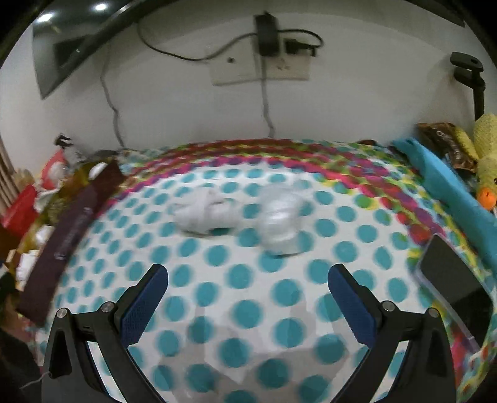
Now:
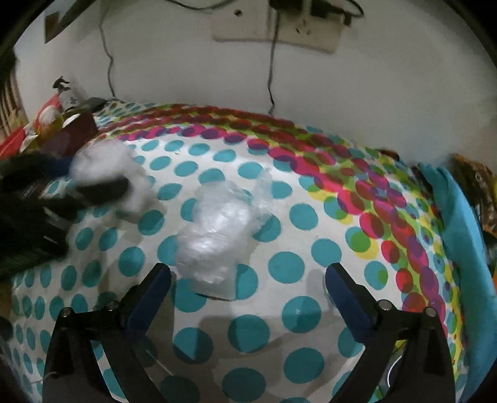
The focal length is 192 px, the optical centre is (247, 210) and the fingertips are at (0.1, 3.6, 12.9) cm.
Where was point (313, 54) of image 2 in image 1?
[294, 83]
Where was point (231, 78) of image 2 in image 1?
[234, 114]
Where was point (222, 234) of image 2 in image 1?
[286, 209]
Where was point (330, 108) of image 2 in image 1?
[315, 122]
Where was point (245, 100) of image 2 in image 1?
[248, 130]
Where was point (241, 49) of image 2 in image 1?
[238, 90]
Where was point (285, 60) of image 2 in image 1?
[274, 92]
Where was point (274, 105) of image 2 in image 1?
[273, 129]
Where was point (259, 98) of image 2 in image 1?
[259, 126]
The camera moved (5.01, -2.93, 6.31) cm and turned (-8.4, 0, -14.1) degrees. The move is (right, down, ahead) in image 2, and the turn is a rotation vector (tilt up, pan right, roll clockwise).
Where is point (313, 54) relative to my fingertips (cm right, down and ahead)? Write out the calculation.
Same point in image 1: (294, 83)
Lens distortion: noticeable, but triangulation still works here
With the camera's turn undone = (294, 83) rotated by (8.4, 0, 14.1) degrees = (336, 56)
Parallax in x = 336 - 313 = 23 px
Pixels from centre = 336 - 247 = 89 px
Depth = (focal length * move right - pixels from centre * move ahead) / parallax = (192 * 5.01 - 89 * 6.31) / 23 = (961.92 - 561.59) / 23 = 400.33 / 23 = 17.4 cm
Right of the camera ~ 8.5 cm
Down from the camera ~ -20.1 cm
From the fingertips = (right, down, depth) - fingertips = (8.5, -20.1, 17.4) - (0.1, 3.6, 12.9) = (8.4, -23.7, 4.5) cm
Would closing now pinch that exact spot? no
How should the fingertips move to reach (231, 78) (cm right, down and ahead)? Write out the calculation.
Same point in image 1: (234, 114)
Lens distortion: too large to triangulate
Estimated depth ~ 23.5 cm
Right of the camera ~ -2.4 cm
Down from the camera ~ -19.7 cm
From the fingertips = (right, down, depth) - fingertips = (-2.4, -19.7, 23.5) - (0.1, 3.6, 12.9) = (-2.5, -23.3, 10.6) cm
Would closing now pinch that exact spot? no
